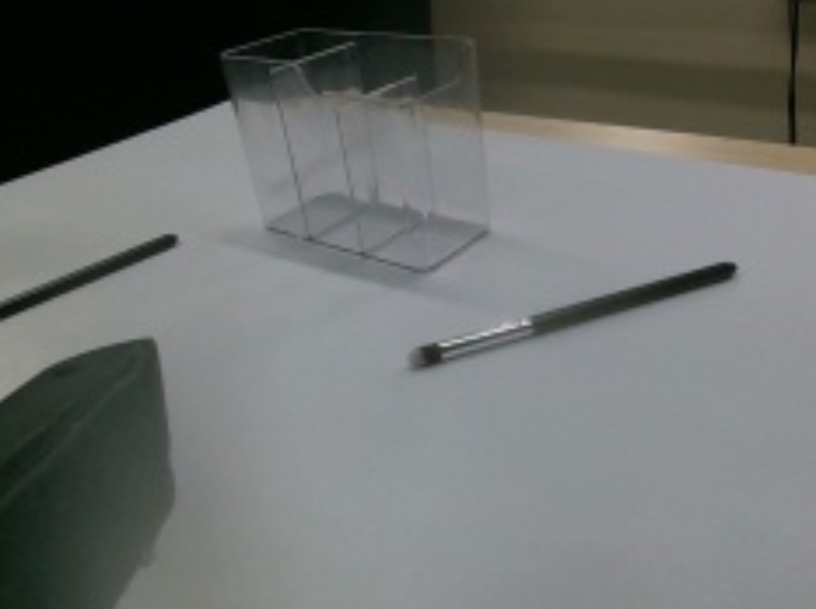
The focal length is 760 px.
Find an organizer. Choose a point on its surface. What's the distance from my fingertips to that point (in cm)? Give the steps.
Where the fingertips would meet: at (528, 357), depth: about 11.2 cm
Organizer: at (351, 99), depth: about 34.5 cm
Ahead = object depth - fingertip depth = 34.5 - 11.2 = 23.3 cm
Right of the fingertips: about -6.1 cm
Down from the fingertips: about -10.3 cm
Total distance = sqrt(ahead^2 + right^2 + down^2) = sqrt(23.3^2 + (-6.1)^2 + (-10.3)^2) = 26.2 cm
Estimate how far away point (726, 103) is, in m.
1.517
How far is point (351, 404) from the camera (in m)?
0.291
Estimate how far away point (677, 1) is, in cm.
147.4
